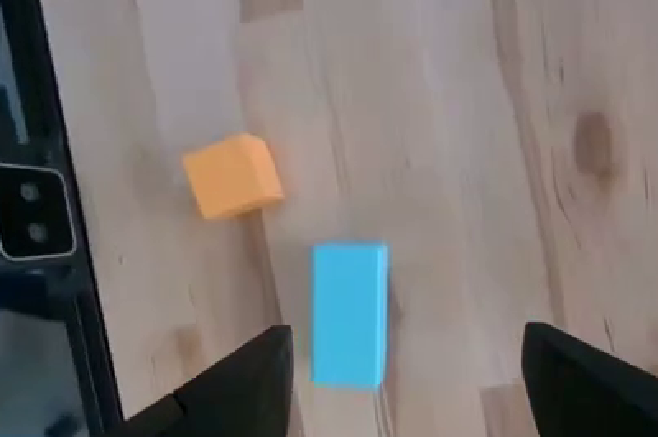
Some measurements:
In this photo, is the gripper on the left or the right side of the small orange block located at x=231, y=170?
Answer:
Right.
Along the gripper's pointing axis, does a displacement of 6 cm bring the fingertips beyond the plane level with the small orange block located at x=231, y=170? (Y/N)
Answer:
N.
